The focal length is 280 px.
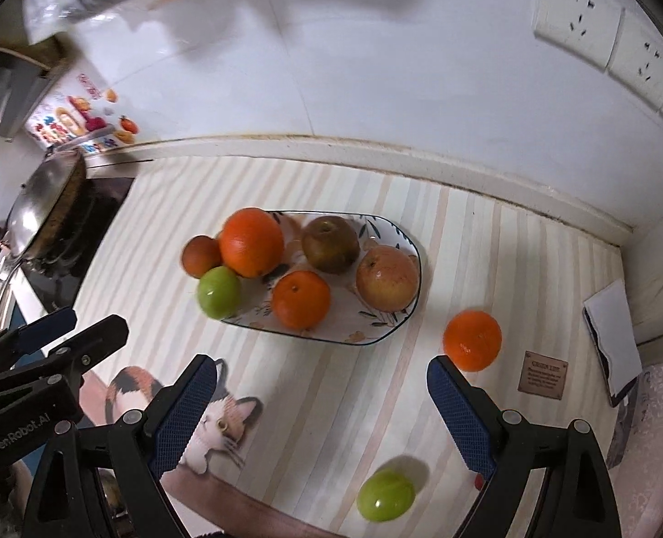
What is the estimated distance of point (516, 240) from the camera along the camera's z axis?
1.082 ft

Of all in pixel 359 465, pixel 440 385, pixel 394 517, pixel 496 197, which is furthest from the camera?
pixel 496 197

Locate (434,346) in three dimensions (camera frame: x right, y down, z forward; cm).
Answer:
(11.8, 8.7, 29.8)

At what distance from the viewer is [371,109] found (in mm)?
321

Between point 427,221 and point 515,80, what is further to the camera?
point 427,221

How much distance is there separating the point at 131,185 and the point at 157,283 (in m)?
0.324

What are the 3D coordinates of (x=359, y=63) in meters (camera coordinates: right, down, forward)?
(0.035, -0.236, 0.259)

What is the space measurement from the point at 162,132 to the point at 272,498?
0.676 metres

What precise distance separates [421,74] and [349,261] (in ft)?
0.767

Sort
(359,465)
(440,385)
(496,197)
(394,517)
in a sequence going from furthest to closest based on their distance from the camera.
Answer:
(496,197) > (359,465) > (394,517) > (440,385)

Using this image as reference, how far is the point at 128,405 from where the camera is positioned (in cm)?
31.8

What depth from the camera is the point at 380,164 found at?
1.306 ft

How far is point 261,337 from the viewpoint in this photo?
334 millimetres

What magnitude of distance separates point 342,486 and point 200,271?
0.994 feet

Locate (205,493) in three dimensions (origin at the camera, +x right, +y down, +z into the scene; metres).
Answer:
(-0.163, 0.293, 0.254)

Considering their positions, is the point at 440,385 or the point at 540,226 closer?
the point at 440,385

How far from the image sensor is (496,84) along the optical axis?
216mm

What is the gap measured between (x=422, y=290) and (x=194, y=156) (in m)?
0.512

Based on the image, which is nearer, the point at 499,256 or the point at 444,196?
the point at 499,256

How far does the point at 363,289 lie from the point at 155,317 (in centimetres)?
32.5

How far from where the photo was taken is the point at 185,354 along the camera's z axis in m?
0.340

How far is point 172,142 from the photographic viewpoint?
492mm

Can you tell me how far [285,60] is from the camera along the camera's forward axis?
0.277 m
